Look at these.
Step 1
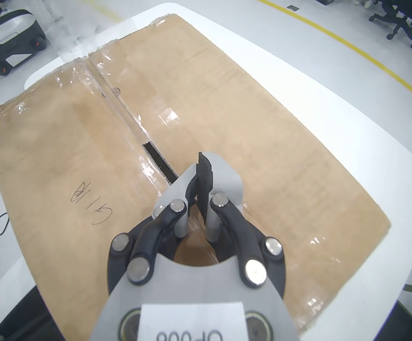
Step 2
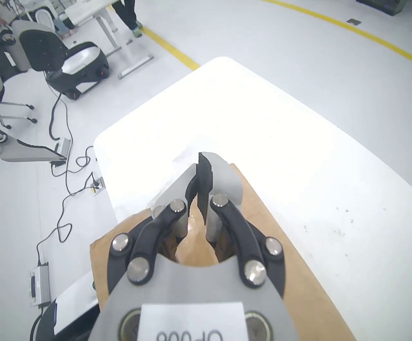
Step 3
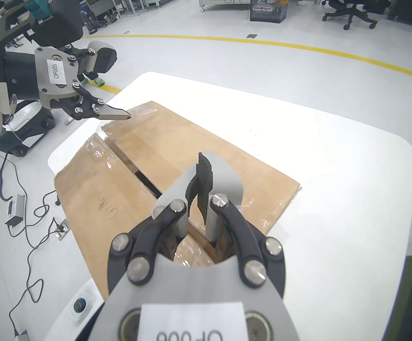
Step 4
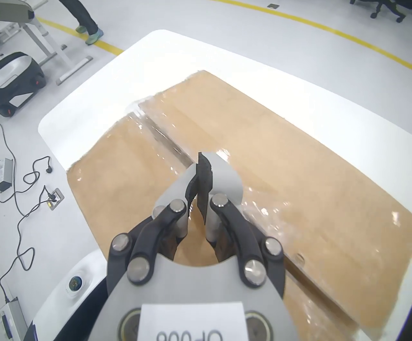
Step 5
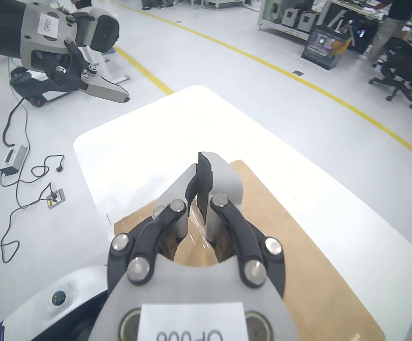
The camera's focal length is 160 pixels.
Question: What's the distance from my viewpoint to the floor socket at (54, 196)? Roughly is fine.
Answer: ~104 cm

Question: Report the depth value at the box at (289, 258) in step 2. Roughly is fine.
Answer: ~15 cm

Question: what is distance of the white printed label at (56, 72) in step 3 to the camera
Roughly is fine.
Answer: ~19 cm

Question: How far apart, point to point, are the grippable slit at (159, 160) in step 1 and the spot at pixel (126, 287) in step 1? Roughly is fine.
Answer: ~9 cm

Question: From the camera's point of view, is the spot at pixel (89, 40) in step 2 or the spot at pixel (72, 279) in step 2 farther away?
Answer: The spot at pixel (89, 40) in step 2

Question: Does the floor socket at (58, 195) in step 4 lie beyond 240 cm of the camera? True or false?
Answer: False

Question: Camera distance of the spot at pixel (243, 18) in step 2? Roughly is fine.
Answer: ~170 cm

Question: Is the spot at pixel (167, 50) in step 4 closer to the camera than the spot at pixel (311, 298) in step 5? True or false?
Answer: False

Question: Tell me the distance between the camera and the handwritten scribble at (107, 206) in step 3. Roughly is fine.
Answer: ~21 cm

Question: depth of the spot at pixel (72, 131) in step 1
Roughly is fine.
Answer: ~13 cm

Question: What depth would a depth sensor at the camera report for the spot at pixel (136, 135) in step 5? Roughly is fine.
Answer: ~55 cm

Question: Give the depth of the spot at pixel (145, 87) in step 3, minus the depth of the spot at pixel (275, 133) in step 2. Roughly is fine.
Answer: 27 cm

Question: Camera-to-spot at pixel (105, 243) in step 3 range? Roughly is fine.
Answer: ~18 cm

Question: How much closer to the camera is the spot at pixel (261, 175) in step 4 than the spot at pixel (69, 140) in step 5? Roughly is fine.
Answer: 117 cm

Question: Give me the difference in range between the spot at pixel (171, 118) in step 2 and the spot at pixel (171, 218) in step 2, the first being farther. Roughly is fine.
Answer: ~42 cm

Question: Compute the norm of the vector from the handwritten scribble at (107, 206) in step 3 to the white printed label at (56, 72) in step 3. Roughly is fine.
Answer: ~19 cm

